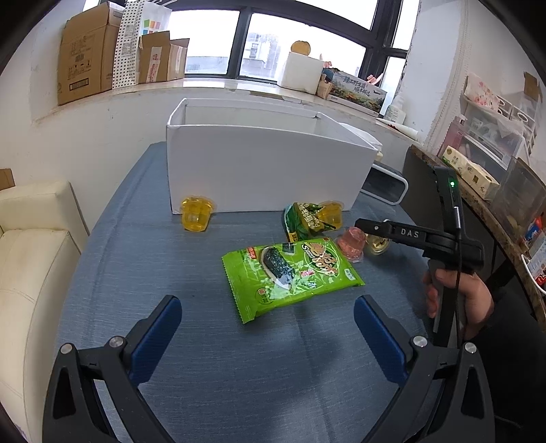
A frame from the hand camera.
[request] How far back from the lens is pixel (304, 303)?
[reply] 20 centimetres
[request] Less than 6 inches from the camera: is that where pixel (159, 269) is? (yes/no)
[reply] no
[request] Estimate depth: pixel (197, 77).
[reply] 75 centimetres
